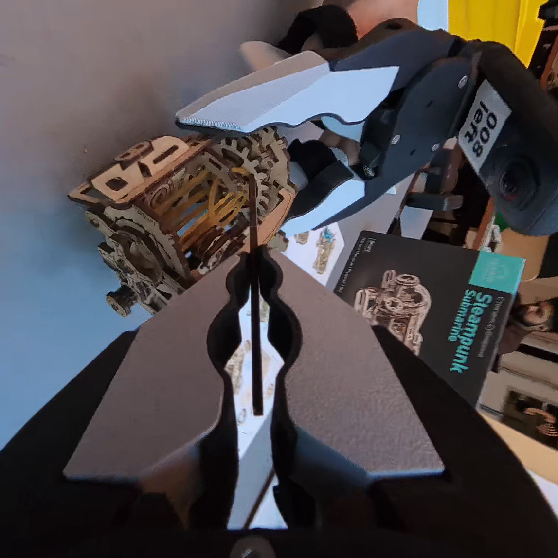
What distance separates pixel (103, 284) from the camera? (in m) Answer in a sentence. It's roughly 0.198 m from the lens.
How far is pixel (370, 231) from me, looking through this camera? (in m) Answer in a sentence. I'd estimate 0.482 m.
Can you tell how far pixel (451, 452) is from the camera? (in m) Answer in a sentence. That's 0.068 m.
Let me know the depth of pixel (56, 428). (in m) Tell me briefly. Looks like 0.069 m.
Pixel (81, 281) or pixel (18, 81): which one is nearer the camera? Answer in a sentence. That would be pixel (18, 81).
